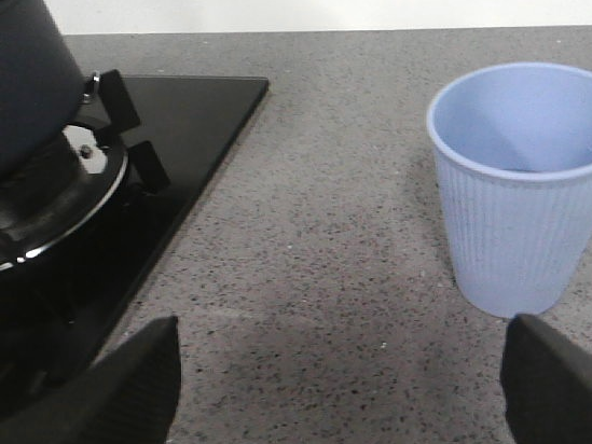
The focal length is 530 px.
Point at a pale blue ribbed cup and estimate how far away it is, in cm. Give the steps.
Position in the image: (533, 138)
Edge pixels: (456, 280), (562, 66)
Span in the image = sqrt((562 - 456)^2 + (280 - 66)^2) = 239 px
Actual span ≈ 11.5 cm
Depth = focal length * actual span / span in the image = 530 * 11.5 / 239 = 25.5 cm
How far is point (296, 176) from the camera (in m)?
0.38
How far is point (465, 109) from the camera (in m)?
0.25
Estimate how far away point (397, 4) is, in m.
0.51
